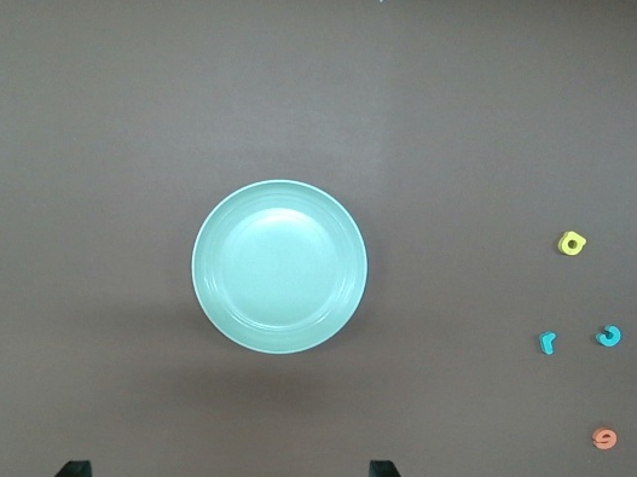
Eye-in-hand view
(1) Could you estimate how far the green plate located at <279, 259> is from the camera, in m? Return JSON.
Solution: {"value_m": 0.546}
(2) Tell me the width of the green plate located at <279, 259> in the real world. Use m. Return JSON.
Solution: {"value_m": 0.196}
